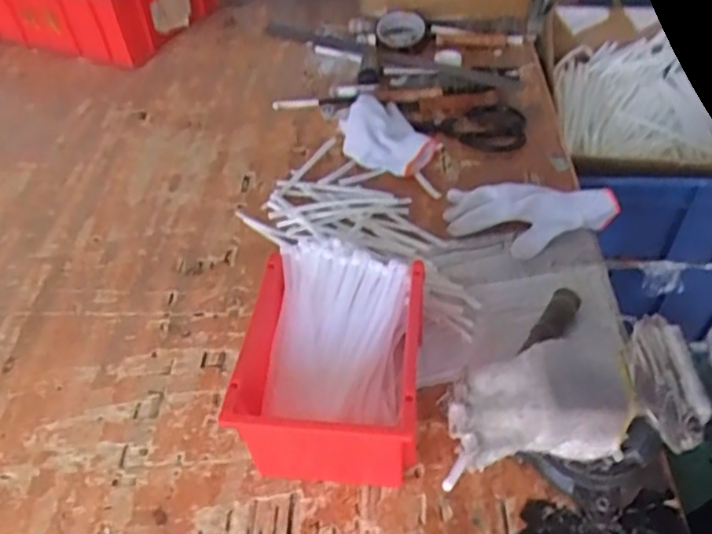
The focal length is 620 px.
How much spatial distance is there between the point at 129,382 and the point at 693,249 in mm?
958

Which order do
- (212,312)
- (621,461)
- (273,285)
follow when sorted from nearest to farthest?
(621,461) < (273,285) < (212,312)

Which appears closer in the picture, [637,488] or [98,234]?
[637,488]

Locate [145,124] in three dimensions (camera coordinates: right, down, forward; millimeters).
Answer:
(-371, -252, 1090)

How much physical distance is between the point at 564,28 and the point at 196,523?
108.1cm

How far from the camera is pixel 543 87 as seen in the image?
102.5 centimetres

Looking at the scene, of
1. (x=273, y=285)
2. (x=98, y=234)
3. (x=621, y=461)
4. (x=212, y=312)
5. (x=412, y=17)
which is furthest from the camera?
(x=412, y=17)

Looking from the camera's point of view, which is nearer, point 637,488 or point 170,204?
point 637,488

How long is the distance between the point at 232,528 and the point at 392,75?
0.791 m

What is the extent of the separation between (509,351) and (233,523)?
31.6 cm

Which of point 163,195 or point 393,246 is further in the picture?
point 163,195

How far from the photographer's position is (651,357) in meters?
0.497

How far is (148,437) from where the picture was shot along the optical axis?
1.981 ft

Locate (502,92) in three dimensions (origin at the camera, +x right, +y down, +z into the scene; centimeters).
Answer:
(24.1, -28.8, 101.7)

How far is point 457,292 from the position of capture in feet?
2.315

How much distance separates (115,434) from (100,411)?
0.128 ft

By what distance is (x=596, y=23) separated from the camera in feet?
4.071

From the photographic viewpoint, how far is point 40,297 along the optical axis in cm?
76.0

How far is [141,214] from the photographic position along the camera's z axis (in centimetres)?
86.3

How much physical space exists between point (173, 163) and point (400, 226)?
0.382 m

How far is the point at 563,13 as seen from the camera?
3.931ft

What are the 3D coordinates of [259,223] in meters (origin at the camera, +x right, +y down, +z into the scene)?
(-0.126, -0.057, 0.806)

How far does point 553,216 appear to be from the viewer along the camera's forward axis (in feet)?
2.513
